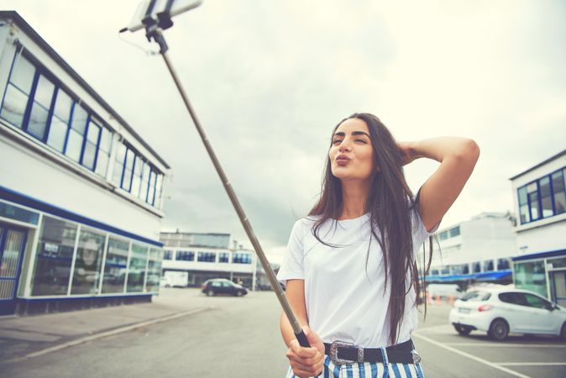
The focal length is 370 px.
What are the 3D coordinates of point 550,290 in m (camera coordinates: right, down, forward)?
(13.05, 4.94, 17.84)

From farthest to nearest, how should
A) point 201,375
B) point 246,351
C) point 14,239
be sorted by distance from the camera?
1. point 14,239
2. point 246,351
3. point 201,375

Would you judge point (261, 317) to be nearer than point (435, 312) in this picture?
Yes

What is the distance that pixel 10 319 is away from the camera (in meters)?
10.8

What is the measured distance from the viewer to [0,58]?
10.6 metres

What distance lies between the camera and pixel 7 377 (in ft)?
17.5

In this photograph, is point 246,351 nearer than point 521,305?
Yes

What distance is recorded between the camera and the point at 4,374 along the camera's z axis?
5.49m

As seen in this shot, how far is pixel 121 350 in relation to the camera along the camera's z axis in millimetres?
7902

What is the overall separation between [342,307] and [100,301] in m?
18.0

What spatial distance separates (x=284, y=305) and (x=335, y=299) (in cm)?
57

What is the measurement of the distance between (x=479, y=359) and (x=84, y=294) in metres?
14.5

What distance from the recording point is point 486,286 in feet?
107

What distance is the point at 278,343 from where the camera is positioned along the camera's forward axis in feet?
30.8

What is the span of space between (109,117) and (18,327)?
10.6 metres

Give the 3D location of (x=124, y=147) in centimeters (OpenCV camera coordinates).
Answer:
(-852, -224, 1969)

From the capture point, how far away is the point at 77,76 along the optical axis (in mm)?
14148

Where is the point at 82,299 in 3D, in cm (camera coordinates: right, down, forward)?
(-827, 456, 1510)

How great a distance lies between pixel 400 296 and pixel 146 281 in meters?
22.9

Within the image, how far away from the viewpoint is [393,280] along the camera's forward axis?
5.24 feet

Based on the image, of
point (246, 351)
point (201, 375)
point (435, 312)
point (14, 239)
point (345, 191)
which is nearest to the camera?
point (345, 191)

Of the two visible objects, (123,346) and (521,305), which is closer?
(123,346)

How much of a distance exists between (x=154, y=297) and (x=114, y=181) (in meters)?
13.4
